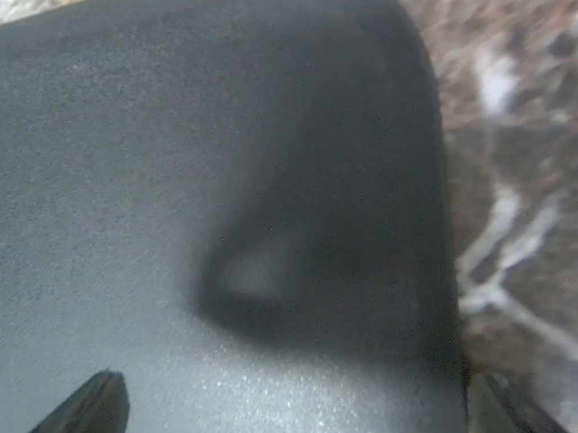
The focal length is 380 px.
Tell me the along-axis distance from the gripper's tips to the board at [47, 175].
Approximately 0.04 m.
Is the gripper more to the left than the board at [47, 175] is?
No.
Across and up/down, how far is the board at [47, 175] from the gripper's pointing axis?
Left by 0.08 m; up by 0.03 m.
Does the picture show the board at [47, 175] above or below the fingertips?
Above.
